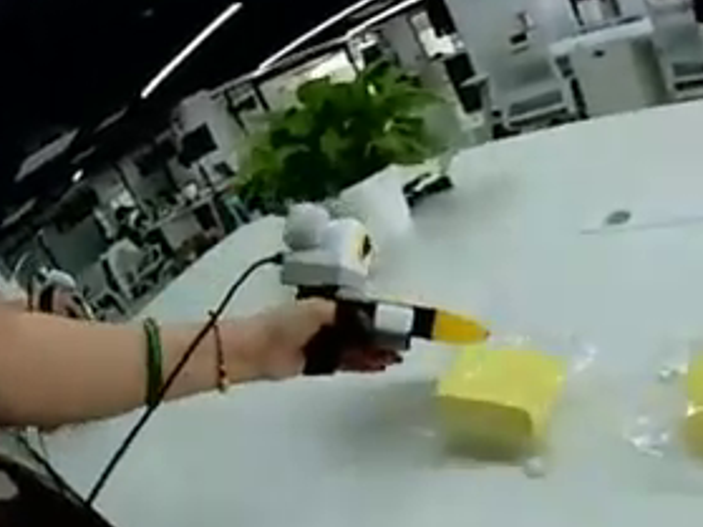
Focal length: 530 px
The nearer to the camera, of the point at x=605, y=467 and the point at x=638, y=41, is the point at x=605, y=467.
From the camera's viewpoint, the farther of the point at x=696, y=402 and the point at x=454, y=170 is the point at x=454, y=170.
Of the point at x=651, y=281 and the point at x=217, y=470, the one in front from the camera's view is the point at x=651, y=281.
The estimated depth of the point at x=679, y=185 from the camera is 0.631 m.
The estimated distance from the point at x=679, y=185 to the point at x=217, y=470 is 0.709 m.
